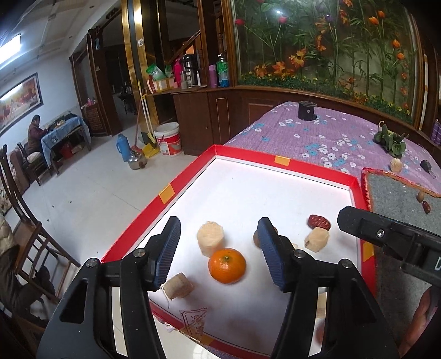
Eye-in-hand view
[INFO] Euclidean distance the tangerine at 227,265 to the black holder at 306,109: 56.7 cm
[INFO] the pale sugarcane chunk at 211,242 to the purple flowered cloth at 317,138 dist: 41.1 cm
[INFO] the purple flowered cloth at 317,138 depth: 39.9 cm
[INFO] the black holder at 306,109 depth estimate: 49.5 cm
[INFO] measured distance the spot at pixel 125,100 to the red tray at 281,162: 500.1 cm
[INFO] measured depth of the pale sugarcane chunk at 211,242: 14.9 cm
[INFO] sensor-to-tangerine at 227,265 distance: 12.9 cm
